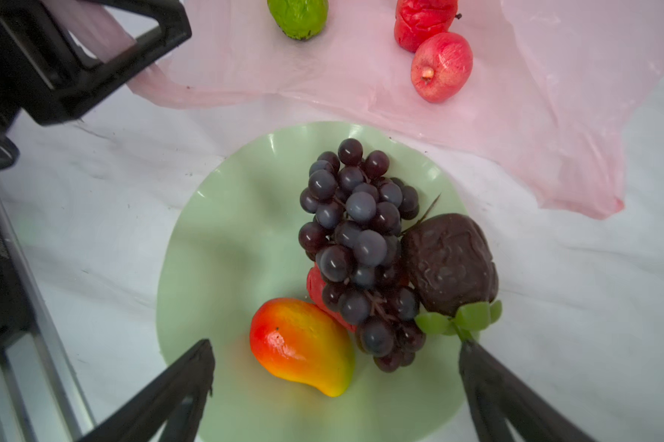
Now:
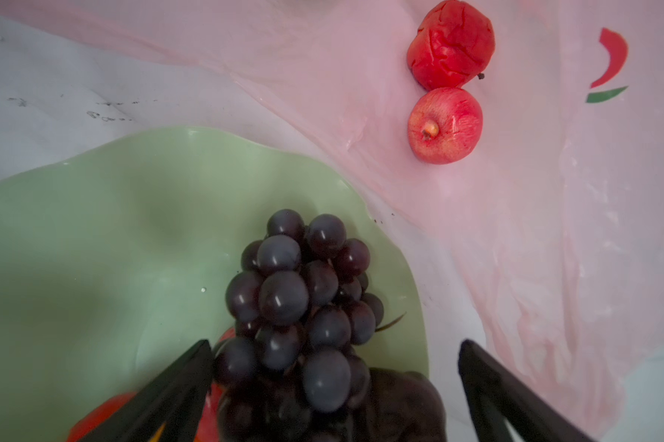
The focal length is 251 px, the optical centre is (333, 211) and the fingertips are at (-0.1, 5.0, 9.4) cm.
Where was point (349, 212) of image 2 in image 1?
[372, 141]
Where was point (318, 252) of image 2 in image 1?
[346, 161]
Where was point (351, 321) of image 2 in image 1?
[378, 189]
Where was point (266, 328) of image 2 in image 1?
[320, 205]
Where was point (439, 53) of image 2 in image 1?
[412, 21]
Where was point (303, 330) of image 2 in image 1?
[342, 203]
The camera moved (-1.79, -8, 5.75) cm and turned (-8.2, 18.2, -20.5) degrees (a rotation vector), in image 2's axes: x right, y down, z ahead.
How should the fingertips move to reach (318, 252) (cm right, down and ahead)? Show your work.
Match in image 1: (346, 161)
Lens distortion: small
With the camera's turn undone = (346, 161) rotated by (8.2, -18.2, 20.5) degrees = (290, 115)
Disparity in y = 115 - 252 = -137 px
Pixels from centre = 115 - 211 = -96 px
Depth = (focal length · move down - pixels from centre · move ahead) / disparity = (251 · (-8) - (-96) · 5.75) / (-137) = (-2008 - (-552)) / (-137) = -1456 / (-137) = 10.6 cm
Right of the camera ≈ -0.7 cm
Down from the camera ≈ 1.6 cm
Offset = (right, down, depth) - fingertips = (-0.7, 1.6, 10.6) - (-0.1, 5.0, 9.4) = (-0.6, -3.4, 1.2) cm
Between the fingers? no
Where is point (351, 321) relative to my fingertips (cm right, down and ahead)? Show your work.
Match in image 1: (378, 189)
Lens distortion: small
With the camera's turn undone = (378, 189) rotated by (8.2, -18.2, 20.5) degrees = (311, 156)
Disparity in y = 156 - 321 = -165 px
Pixels from centre = 156 - 211 = -55 px
Depth = (focal length · move down - pixels from centre · move ahead) / disparity = (251 · (-8) - (-55) · 5.75) / (-165) = (-2008 - (-316.25)) / (-165) = -1691.75 / (-165) = 10.3 cm
Right of the camera ≈ 0.7 cm
Down from the camera ≈ 4.2 cm
Offset = (right, down, depth) - fingertips = (0.7, 4.2, 10.3) - (-0.1, 5.0, 9.4) = (0.8, -0.8, 0.9) cm
Between the fingers? maybe
